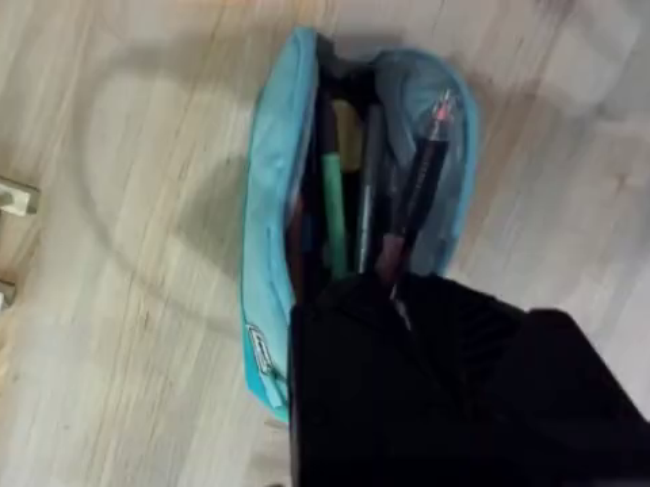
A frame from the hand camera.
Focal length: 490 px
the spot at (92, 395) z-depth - 33.3 centimeters
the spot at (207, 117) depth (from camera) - 30.5 centimeters
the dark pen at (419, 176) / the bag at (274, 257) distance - 7.9 centimeters
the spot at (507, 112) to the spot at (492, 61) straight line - 3.3 centimeters
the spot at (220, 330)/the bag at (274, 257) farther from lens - the spot at (220, 330)
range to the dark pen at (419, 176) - 23.9 centimeters
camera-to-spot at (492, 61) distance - 31.4 centimeters
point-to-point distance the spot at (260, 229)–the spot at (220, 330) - 12.0 centimeters
